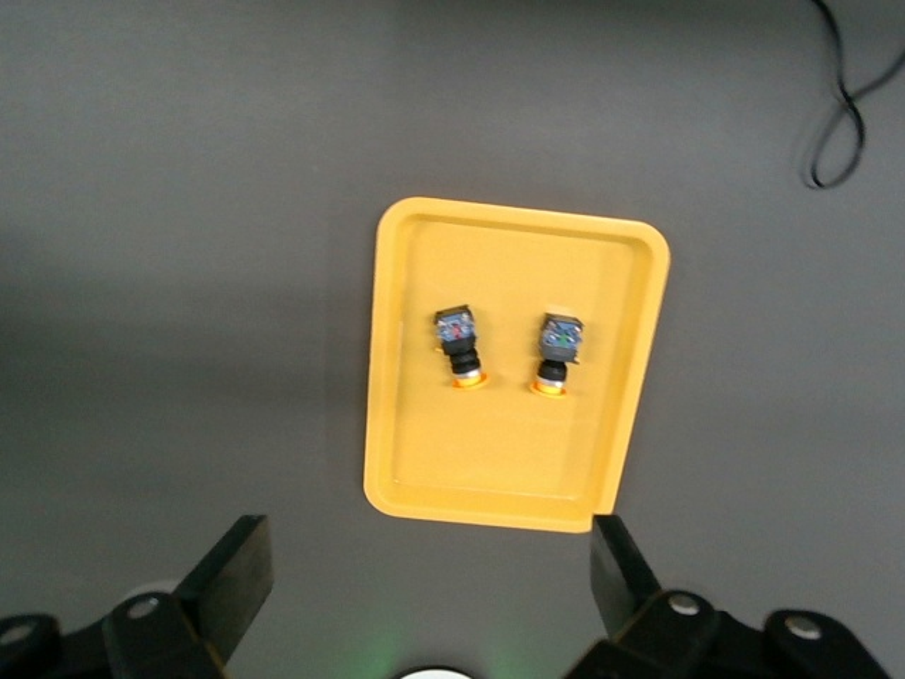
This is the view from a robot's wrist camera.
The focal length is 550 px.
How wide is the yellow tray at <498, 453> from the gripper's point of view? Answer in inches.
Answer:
It's about 10.4in across.
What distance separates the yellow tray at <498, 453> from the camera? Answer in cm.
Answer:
It's roughly 58.8cm from the lens.
